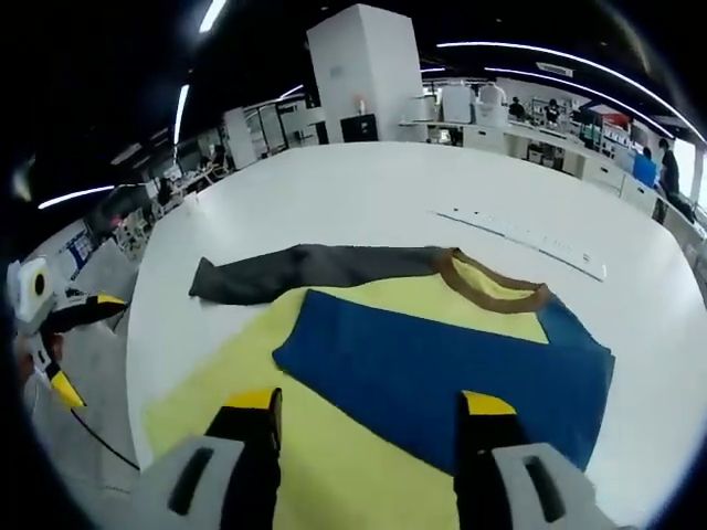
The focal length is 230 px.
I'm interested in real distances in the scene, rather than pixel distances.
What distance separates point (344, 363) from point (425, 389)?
0.07 meters

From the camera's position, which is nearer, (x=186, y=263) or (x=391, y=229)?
(x=391, y=229)

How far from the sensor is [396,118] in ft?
7.17

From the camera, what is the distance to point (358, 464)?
0.415 feet

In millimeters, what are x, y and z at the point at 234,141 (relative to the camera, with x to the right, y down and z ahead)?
(-3266, -3578, 4380)

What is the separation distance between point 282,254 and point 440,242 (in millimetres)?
230

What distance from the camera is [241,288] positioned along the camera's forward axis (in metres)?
0.28

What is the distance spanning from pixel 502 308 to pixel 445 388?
4.04 inches

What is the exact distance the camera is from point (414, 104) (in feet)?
6.02

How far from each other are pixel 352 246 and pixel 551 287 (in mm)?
266

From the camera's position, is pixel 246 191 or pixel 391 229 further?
pixel 246 191

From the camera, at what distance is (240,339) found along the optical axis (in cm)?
22.6

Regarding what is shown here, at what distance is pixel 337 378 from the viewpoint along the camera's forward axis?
176mm

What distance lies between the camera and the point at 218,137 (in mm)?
4077

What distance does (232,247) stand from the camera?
39.8 centimetres

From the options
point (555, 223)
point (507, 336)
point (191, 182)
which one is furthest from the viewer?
point (191, 182)

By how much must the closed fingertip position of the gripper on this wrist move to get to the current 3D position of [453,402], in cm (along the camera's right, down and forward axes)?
(5.2, 3.0, 1.6)

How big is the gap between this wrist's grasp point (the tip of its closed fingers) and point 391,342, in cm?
6.5

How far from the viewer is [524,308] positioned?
0.631 feet

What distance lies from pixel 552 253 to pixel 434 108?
8.121 feet

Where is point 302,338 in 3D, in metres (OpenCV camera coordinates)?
(-0.059, 0.052, 0.211)

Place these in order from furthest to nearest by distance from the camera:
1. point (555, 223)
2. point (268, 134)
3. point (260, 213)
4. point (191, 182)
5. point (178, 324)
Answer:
point (268, 134) > point (191, 182) > point (260, 213) > point (555, 223) > point (178, 324)

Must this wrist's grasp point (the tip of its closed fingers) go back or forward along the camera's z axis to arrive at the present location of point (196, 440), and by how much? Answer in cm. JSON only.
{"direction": "back", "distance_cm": 7.6}

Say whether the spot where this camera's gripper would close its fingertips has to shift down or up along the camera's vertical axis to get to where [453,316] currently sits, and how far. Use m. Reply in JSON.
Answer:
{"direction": "up", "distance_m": 0.025}

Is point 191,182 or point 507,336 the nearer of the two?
point 507,336

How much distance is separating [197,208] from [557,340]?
3.891 feet

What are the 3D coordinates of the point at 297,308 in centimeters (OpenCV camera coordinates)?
(-7.0, 2.6, 23.6)
